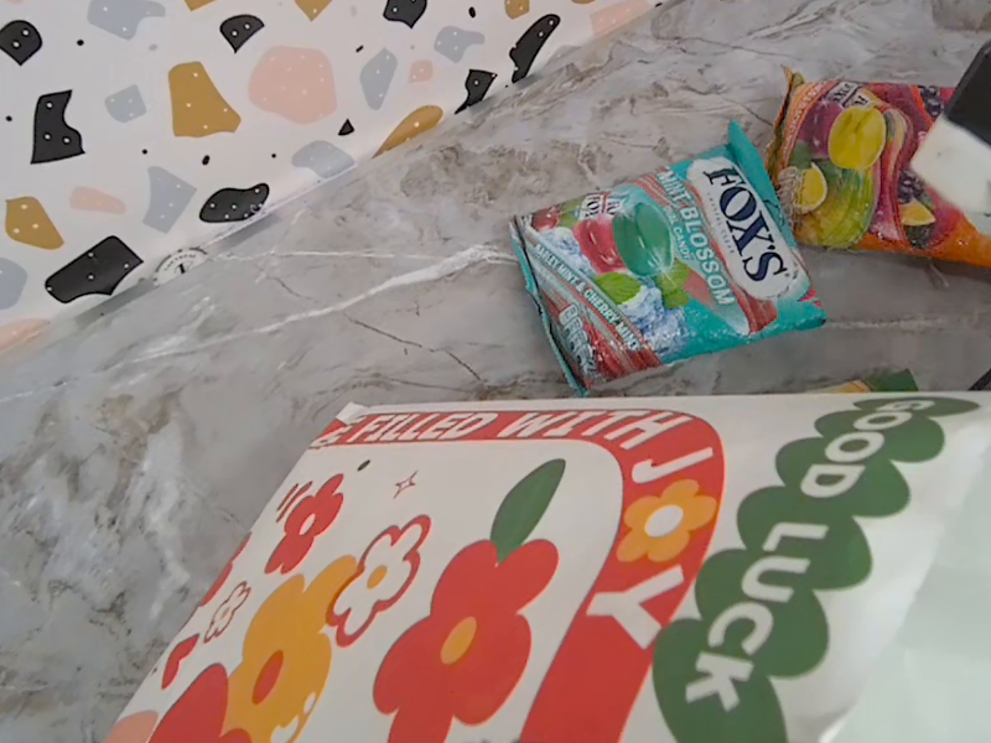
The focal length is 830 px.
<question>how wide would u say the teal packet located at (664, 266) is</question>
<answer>Around 14.3cm, I'd say.</answer>
